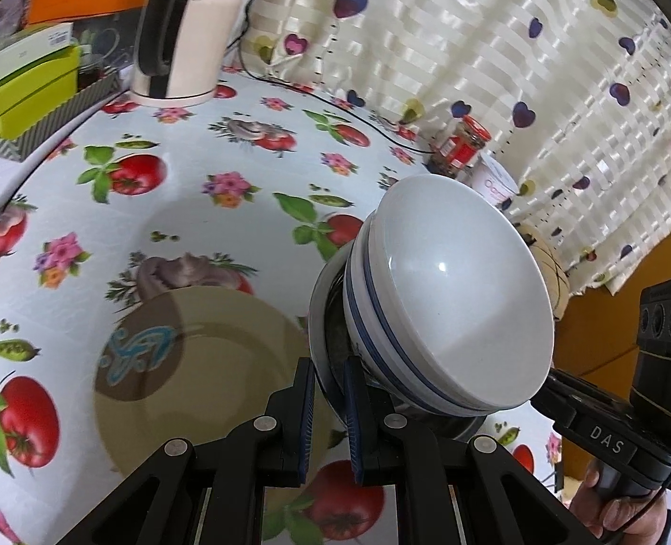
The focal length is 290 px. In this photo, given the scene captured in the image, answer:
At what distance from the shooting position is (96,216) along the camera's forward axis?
0.20 m

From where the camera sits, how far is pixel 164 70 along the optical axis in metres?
0.26

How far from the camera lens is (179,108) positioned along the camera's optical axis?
322 millimetres

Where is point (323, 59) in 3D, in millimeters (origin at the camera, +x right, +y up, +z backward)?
(-18, 404, -445)

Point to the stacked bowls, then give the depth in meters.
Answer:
(451, 296), 0.143 meters

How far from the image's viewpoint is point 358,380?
0.315 feet

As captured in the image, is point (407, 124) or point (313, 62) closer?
point (313, 62)

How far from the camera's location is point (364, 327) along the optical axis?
0.11m

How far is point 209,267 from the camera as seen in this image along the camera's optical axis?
0.730 ft

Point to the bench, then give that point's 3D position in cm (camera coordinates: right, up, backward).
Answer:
(214,164), at (-13.2, 12.2, -28.8)

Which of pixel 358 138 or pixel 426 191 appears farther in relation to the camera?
pixel 358 138

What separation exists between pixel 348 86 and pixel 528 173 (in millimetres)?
437

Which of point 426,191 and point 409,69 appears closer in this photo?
point 426,191

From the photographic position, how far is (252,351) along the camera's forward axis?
178 millimetres

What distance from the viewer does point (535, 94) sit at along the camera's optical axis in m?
0.45

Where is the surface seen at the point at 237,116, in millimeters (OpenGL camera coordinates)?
(-138, 226, -359)

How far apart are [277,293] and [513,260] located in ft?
0.58

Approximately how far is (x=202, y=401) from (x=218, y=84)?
1.627ft

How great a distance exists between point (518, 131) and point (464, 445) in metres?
0.71
